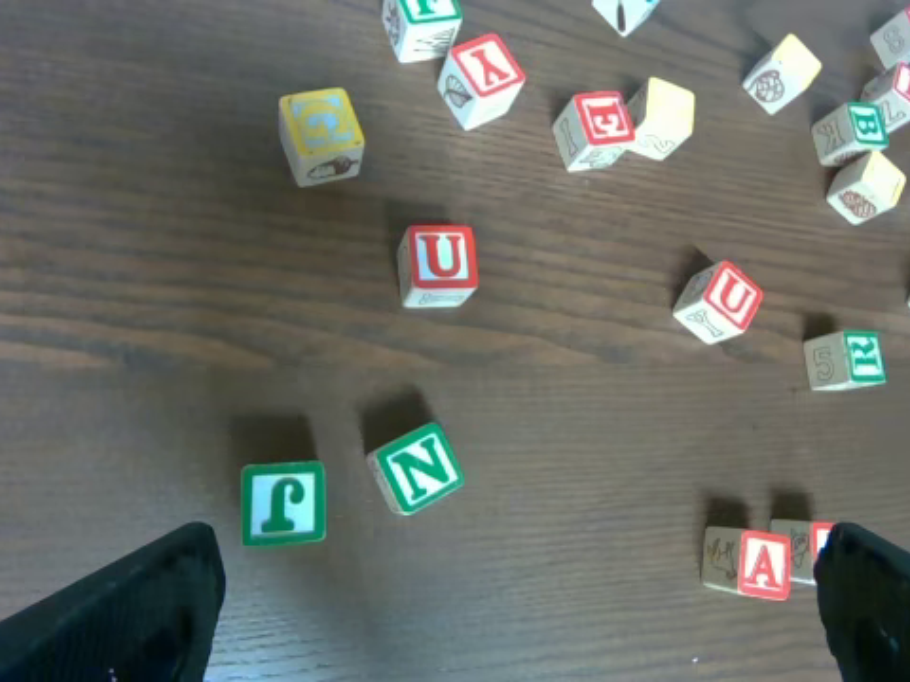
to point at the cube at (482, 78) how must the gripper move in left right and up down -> Roughly 1.6 cm left and 5.5 cm up.
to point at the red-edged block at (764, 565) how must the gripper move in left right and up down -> Roughly 12.2 cm right and 15.7 cm down.
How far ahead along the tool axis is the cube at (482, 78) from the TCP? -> Looks like 26.3 cm.
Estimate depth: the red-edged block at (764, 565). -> I'd say 29.8 cm.
